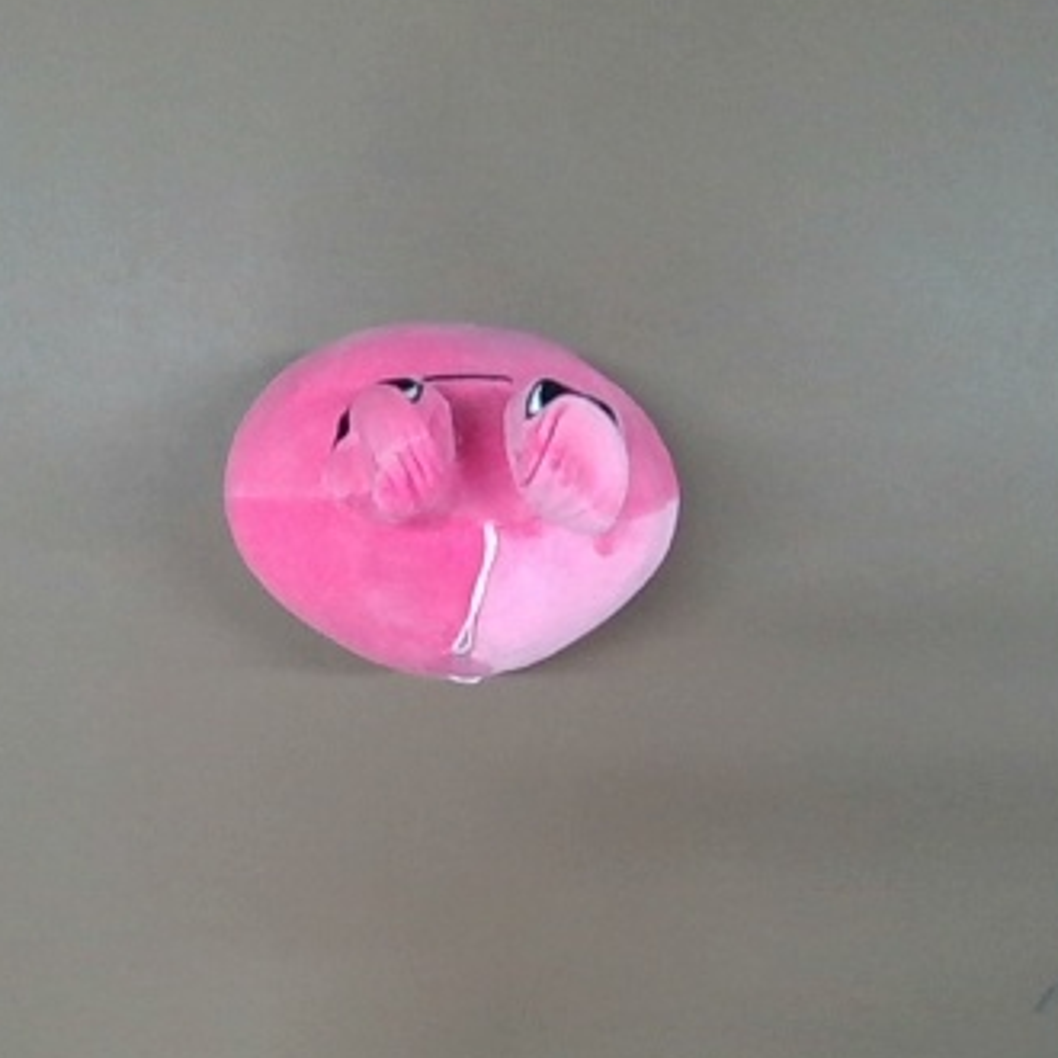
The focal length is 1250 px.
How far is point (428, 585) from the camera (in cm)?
48.6
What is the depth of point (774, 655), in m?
0.608
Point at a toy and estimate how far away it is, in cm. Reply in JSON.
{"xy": [447, 492], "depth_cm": 45.4}
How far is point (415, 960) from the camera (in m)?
0.645
